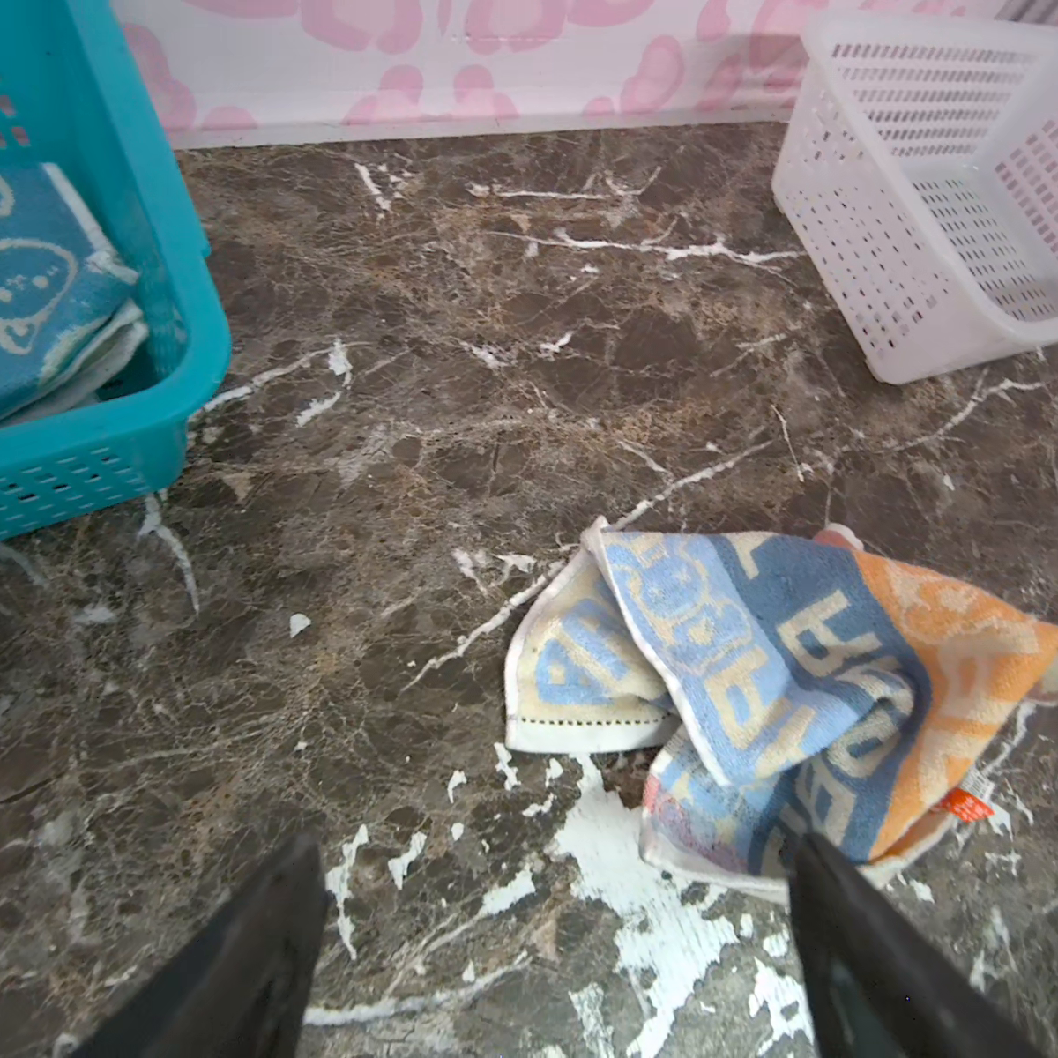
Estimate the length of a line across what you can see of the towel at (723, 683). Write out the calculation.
Physical span ≈ 25.0 cm
Edges: (540, 598), (983, 804)
Span in the image = √((983 - 540)² + (804 - 598)²) = 489 px
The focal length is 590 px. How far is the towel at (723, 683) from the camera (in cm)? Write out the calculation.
Distance = focal length × physical span / span in the image = 590 × 25.0 / 489 = 30.2 cm
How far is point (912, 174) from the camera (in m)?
0.55
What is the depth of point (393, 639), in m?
0.29
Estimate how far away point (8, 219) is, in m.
0.28
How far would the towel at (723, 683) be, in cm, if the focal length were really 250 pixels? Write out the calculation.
Distance = focal length × physical span / span in the image = 250 × 25.0 / 489 = 12.8 cm
